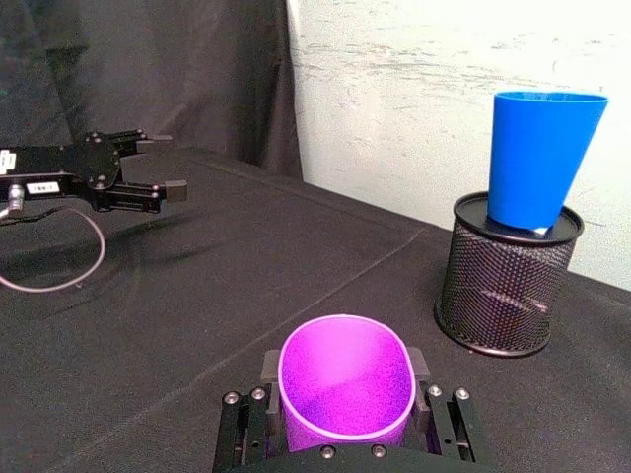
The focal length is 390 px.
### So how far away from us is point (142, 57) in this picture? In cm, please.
Roughly 74.5 cm.

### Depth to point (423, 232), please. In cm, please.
46.5 cm.

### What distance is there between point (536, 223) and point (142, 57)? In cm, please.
Best guess: 76.7 cm.

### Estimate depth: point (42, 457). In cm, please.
Roughly 21.8 cm from the viewpoint.

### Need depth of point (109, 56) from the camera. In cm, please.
Roughly 71.7 cm.

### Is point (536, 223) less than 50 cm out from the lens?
Yes

